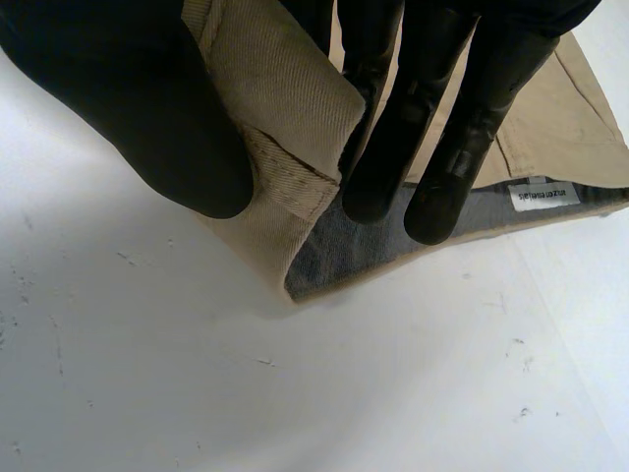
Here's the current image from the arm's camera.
Which of the white label seen at (543, 195) and the point at (34, 375) is at the front, depth-wise? Answer: the point at (34, 375)
distance from camera to the point at (187, 321)? Answer: 5 in
The point at (189, 383) vs the point at (516, 452): is the first one nearer the camera? Answer: yes
Could you estimate how far the point at (506, 172) is from the camera? Answer: 9 in
Is the point at (549, 118) in front of the point at (28, 334), as seen from the camera? Answer: no
